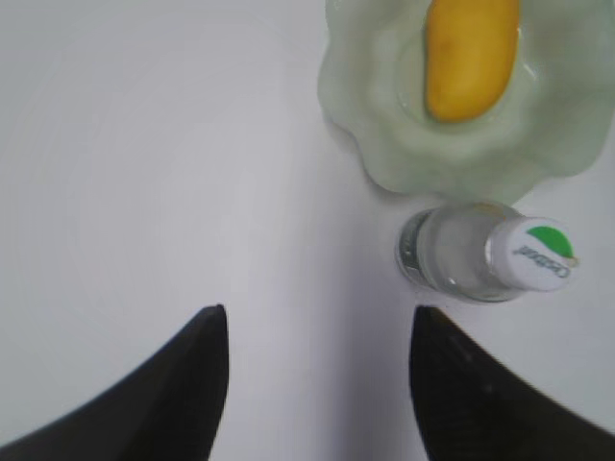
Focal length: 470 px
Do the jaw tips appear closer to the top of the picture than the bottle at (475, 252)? No
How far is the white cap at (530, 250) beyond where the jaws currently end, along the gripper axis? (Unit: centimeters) 8 cm
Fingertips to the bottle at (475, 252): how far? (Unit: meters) 0.14 m
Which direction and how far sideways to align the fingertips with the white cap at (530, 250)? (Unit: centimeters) Right by 9 cm
